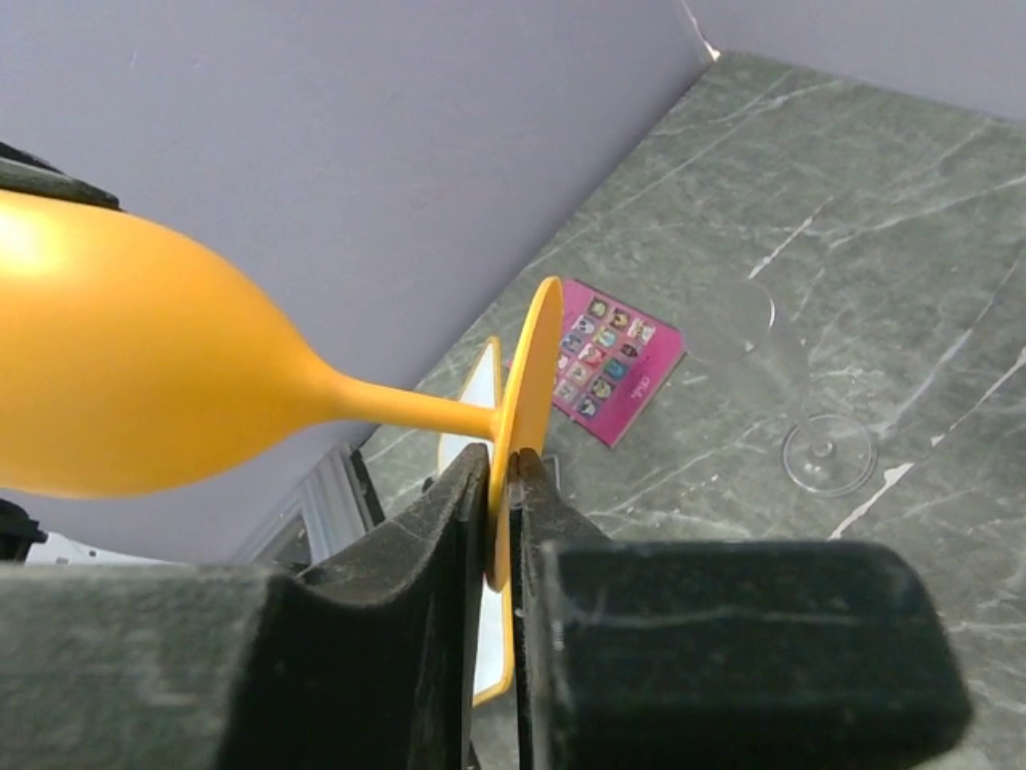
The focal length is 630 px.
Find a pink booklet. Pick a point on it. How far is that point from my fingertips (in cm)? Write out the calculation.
Where the fingertips would meet: pixel (511, 451), depth ≈ 14.9 cm
Pink booklet: pixel (618, 353), depth ≈ 65.6 cm
Forward = object depth - fingertip depth = 65.6 - 14.9 = 50.7 cm
Right of the fingertips ≈ 10.0 cm
Down from the fingertips ≈ -4.5 cm
Total distance = √(forward² + right² + down²) = √(50.7² + 10.0² + (-4.5)²) = 51.9 cm
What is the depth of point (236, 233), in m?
0.686
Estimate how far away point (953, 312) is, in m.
0.477
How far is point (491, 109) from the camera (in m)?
0.731
